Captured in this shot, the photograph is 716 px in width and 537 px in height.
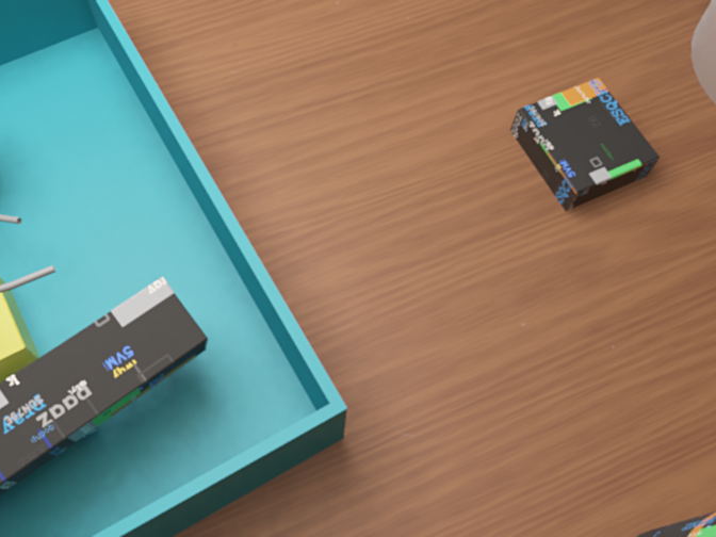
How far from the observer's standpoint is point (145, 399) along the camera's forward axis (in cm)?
47.8

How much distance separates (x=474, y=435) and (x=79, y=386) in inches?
9.60

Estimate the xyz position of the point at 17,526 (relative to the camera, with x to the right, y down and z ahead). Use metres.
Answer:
(-0.204, 0.155, 0.441)

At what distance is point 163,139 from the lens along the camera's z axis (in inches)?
21.66

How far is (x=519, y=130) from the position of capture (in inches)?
22.44

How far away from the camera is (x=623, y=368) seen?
50.4cm

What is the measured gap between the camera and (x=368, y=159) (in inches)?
22.35

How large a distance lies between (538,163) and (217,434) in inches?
12.01

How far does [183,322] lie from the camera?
42.2cm

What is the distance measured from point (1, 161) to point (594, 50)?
0.479 m

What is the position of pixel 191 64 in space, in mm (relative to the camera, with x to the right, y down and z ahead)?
(-135, -166, 600)

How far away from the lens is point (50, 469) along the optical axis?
456mm

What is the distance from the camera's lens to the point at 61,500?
449 millimetres

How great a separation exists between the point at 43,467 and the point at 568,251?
382mm

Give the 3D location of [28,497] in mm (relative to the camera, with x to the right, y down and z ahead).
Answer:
(-201, 139, 448)

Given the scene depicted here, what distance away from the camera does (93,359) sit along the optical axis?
15.95 inches
